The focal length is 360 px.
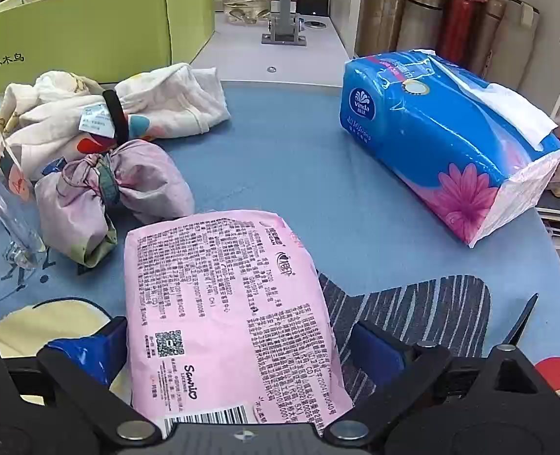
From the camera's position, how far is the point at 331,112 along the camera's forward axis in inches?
10.62

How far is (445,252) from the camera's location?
0.616 feet

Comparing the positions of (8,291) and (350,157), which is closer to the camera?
(8,291)

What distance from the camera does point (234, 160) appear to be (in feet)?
0.746

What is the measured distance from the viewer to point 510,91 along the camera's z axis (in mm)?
178

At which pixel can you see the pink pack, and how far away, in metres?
[229,307], 0.118 metres

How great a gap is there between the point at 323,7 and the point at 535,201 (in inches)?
14.97

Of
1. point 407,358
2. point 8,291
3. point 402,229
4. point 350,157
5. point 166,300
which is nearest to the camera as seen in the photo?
point 407,358

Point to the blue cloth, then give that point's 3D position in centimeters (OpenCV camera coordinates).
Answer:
(292, 170), at (0.8, -3.5, 22.4)

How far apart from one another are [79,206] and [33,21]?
21.2 centimetres

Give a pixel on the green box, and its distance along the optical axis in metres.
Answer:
[82, 31], 0.231 metres

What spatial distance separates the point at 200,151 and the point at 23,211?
0.121m

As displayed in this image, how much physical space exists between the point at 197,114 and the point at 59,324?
0.159 m

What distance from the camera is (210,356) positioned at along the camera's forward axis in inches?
4.24

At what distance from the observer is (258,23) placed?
0.394 meters

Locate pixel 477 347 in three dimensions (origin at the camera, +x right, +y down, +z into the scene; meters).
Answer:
(0.096, 0.056, 0.149)

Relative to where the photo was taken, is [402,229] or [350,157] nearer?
[402,229]

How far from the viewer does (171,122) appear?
225 mm

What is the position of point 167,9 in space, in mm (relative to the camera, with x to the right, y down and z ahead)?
(-79, -161, 223)

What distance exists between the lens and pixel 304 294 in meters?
0.123
